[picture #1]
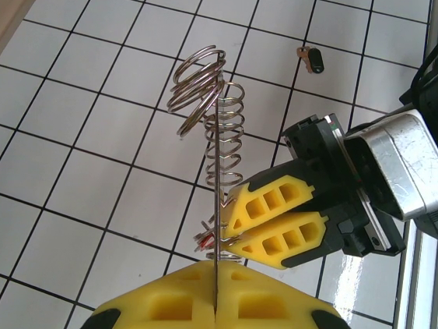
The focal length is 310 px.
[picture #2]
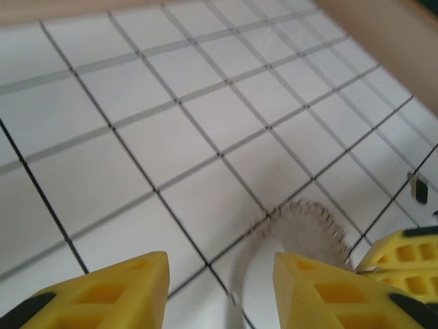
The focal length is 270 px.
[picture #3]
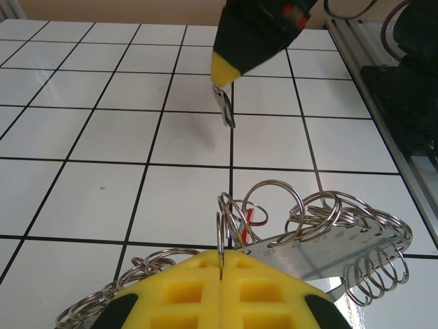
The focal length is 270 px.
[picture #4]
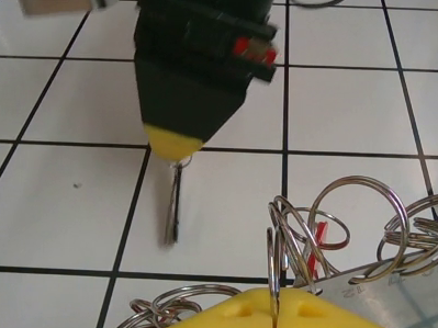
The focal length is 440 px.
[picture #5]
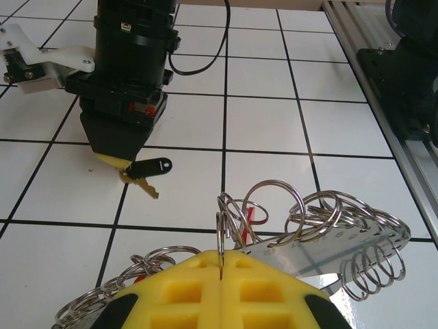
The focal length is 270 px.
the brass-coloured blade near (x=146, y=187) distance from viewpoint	0.278 meters
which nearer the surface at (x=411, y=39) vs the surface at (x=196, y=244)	the surface at (x=196, y=244)
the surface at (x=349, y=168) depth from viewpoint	0.304 meters
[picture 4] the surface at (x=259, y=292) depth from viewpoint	0.089 meters
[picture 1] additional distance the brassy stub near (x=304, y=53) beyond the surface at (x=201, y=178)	0.069 meters
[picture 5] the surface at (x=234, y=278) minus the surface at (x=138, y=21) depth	-0.115 meters
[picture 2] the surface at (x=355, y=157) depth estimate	0.440 meters
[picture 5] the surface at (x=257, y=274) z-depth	0.074 meters
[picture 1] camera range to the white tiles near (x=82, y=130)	0.478 meters
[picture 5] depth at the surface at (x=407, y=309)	0.216 meters
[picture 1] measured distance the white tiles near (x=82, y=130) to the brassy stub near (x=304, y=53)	0.389 meters
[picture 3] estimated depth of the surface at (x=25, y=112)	0.383 meters
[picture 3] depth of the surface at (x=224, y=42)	0.235 meters
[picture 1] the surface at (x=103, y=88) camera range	0.502 meters
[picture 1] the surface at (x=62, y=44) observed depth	0.529 meters
